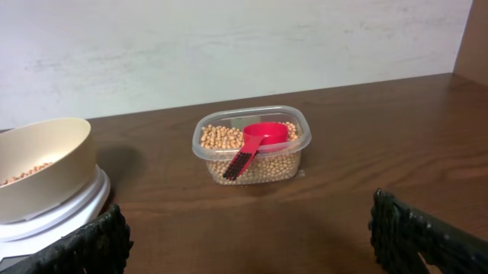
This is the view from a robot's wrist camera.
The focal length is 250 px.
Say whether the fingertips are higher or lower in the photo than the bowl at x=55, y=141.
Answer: Lower.
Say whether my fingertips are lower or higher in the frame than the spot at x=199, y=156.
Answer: Lower.
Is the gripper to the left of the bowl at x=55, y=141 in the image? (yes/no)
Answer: No.
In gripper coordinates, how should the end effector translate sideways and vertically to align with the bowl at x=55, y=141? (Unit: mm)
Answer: 289 millimeters to the left / 93 millimeters down.
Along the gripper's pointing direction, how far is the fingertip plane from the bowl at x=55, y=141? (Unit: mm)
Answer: 266 millimeters.
